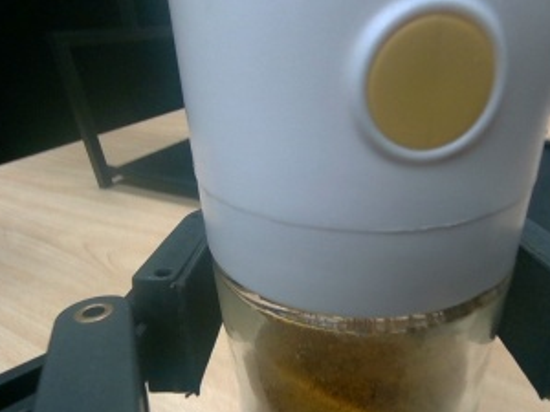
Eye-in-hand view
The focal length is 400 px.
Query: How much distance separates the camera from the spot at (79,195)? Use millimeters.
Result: Around 412 mm.
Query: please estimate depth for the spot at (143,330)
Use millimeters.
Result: The depth is 72 mm.
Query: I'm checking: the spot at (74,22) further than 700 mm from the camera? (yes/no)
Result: Yes
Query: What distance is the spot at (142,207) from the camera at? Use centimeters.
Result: I'd say 36.8 cm.
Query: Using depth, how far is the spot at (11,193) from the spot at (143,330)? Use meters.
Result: ~0.438 m
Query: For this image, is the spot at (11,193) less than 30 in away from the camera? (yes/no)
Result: Yes
